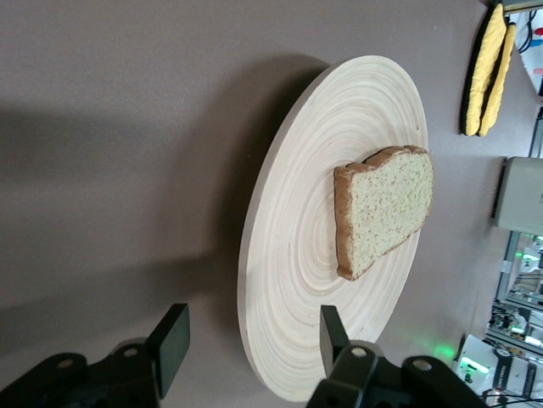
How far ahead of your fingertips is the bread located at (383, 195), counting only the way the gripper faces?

168 mm

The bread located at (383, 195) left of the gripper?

no

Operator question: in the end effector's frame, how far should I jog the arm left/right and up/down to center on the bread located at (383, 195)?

119 mm to the right, then 60 mm up

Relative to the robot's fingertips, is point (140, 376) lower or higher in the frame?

lower

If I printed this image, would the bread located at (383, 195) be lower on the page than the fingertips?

no

